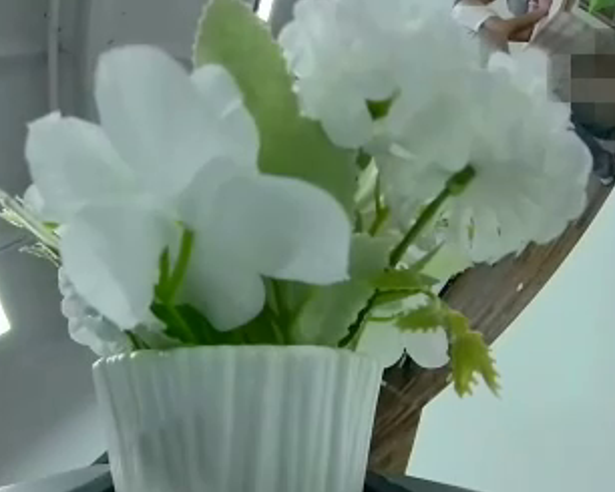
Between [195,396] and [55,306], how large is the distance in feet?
11.946

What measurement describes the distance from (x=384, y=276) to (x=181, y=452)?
83 mm

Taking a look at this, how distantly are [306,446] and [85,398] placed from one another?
344.3 centimetres

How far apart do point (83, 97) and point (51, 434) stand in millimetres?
3033

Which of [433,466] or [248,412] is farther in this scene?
[433,466]

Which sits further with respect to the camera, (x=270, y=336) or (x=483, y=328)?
(x=483, y=328)

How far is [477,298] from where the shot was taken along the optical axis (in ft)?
10.286

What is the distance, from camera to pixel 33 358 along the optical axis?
2302mm

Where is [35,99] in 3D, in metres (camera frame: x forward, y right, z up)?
(1.744, -1.951, 1.274)

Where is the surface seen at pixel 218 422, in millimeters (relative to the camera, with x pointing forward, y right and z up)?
(61, -20, -41)

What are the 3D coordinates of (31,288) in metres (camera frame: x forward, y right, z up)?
(2.185, -2.633, -0.264)

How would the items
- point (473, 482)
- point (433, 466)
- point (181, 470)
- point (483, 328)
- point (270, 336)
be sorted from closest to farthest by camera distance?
point (181, 470) → point (270, 336) → point (473, 482) → point (433, 466) → point (483, 328)

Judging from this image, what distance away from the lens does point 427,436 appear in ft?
1.735

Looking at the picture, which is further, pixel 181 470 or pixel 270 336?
pixel 270 336

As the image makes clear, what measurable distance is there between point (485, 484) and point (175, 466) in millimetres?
422

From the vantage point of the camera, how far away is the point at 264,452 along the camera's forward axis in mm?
62

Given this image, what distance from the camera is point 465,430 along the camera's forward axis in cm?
42.5

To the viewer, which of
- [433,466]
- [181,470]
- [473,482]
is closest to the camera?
[181,470]

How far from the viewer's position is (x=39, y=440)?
169.7cm

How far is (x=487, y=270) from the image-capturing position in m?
3.242

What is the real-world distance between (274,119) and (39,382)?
144.13 inches

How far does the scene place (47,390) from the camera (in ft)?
6.951

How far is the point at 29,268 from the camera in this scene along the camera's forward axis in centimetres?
211.4
